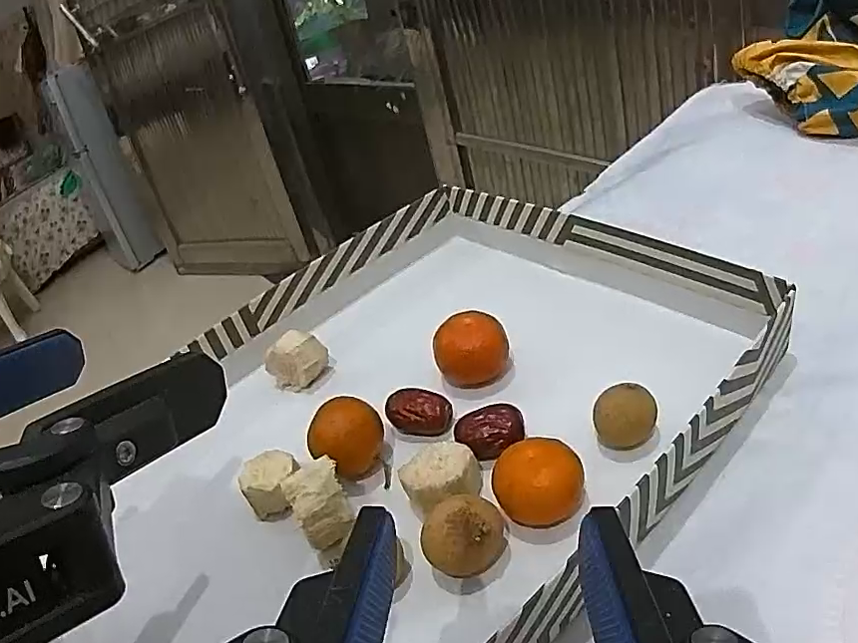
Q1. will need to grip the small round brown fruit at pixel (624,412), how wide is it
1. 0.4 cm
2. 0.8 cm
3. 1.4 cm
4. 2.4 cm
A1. 4

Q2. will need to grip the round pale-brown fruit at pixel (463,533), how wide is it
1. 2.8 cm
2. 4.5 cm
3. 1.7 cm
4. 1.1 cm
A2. 1

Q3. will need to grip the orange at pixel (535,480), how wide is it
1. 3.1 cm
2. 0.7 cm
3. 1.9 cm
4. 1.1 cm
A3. 1

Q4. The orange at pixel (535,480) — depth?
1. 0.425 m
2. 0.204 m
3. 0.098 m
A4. 2

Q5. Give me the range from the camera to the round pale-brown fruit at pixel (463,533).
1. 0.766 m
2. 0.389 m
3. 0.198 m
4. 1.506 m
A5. 3

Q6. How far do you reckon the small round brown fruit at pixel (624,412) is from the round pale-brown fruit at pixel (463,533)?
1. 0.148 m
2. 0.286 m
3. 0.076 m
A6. 3

